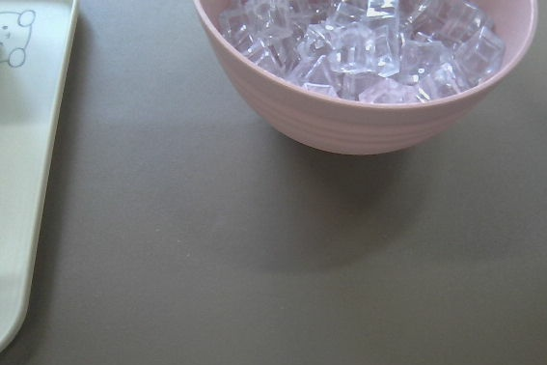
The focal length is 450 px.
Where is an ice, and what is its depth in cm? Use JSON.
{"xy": [478, 57], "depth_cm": 26.2}
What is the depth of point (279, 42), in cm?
27.0
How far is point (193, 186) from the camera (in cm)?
29.0
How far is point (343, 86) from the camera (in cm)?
25.9
